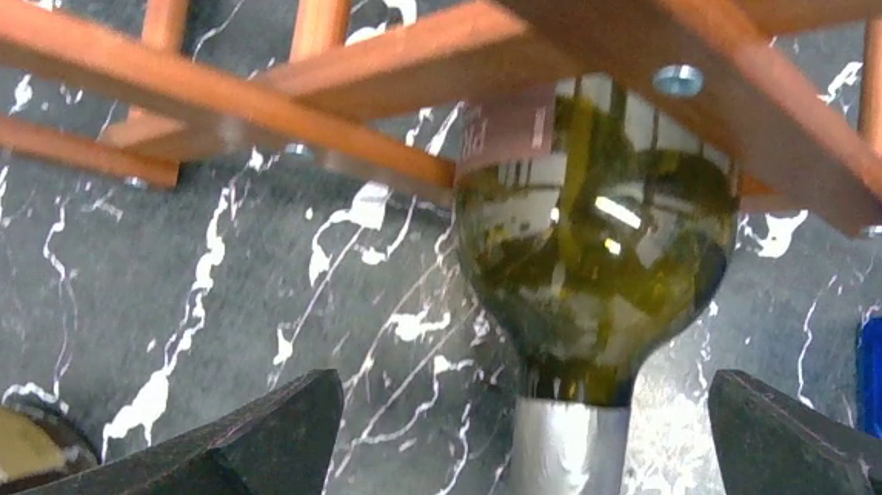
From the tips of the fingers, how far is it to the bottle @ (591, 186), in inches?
Around 1.8 in
